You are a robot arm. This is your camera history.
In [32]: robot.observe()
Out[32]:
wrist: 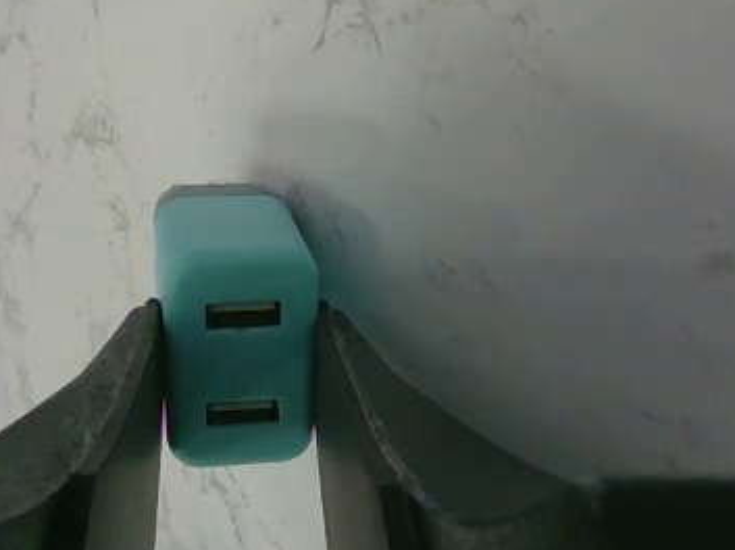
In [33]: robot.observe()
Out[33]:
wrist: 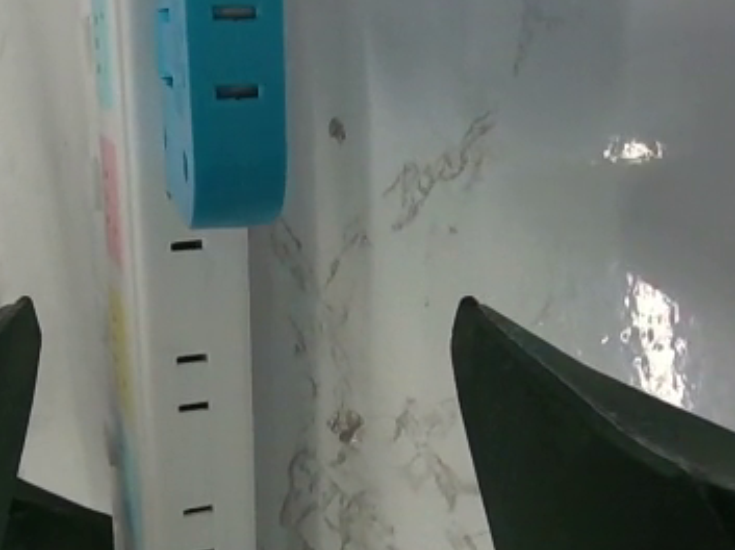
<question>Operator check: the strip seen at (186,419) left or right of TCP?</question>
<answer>That's left.</answer>
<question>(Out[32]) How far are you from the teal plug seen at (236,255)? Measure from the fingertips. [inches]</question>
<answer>The teal plug seen at (236,255) is 0.8 inches away.</answer>
